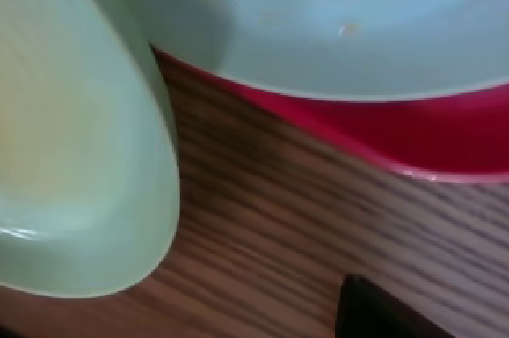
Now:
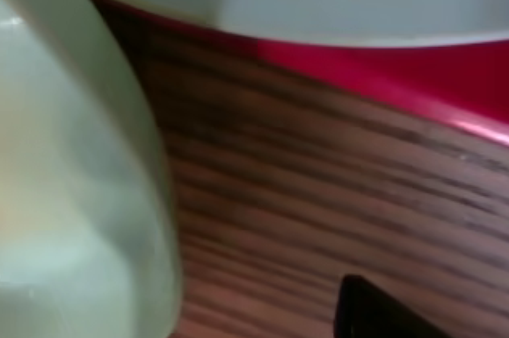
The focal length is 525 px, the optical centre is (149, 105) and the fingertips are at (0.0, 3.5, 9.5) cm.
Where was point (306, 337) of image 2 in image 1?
[250, 305]
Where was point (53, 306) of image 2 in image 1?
[69, 254]
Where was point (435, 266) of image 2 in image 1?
[343, 254]
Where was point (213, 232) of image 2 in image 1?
[192, 213]
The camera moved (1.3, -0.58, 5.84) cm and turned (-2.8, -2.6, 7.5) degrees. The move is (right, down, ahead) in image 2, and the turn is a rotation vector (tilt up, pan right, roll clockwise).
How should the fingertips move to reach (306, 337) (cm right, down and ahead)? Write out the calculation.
Same point in image 1: (250, 305)
Lens distortion: small
Corrected for the turn = (250, 305) rotated by (2.8, 2.6, -7.5) degrees = (297, 262)
Parallax in y = 262 − 337 = -75 px
Pixels from centre = 262 − 105 = 157 px
Depth = (focal length × move down − pixels from centre × move ahead) / parallax = (525 × (-0.58) − 157 × 5.84) / (-75) = (-304.5 − 916.88) / (-75) = -1221.38 / (-75) = 16.3 cm
Right of the camera = (x − centre x) × depth / focal length = (306 − 149) × 16.3 / 525 = 4.9 cm
Down from the camera = (y − centre y) × depth / focal length = (337 − 105) × 16.3 / 525 = 7.2 cm
Offset = (right, down, depth) − fingertips = (4.9, 7.2, 16.3) − (0.0, 3.5, 9.5) = (4.9, 3.7, 6.8) cm
Would closing now pinch that exact spot? no
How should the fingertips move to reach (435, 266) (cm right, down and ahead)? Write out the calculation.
Same point in image 1: (343, 254)
Lens distortion: small
Corrected for the turn = (343, 254) rotated by (2.8, 2.6, -7.5) degrees = (384, 201)
Parallax in y = 201 − 266 = -65 px
Pixels from centre = 201 − 105 = 96 px
Depth = (focal length × move down − pixels from centre × move ahead) / parallax = (525 × (-0.58) − 96 × 5.84) / (-65) = (-304.5 − 560.64) / (-65) = -865.14 / (-65) = 13.3 cm
Right of the camera = (x − centre x) × depth / focal length = (435 − 149) × 13.3 / 525 = 7.2 cm
Down from the camera = (y − centre y) × depth / focal length = (266 − 105) × 13.3 / 525 = 4.1 cm
Offset = (right, down, depth) − fingertips = (7.2, 4.1, 13.3) − (0.0, 3.5, 9.5) = (7.2, 0.6, 3.8) cm
Would closing now pinch that exact spot? no
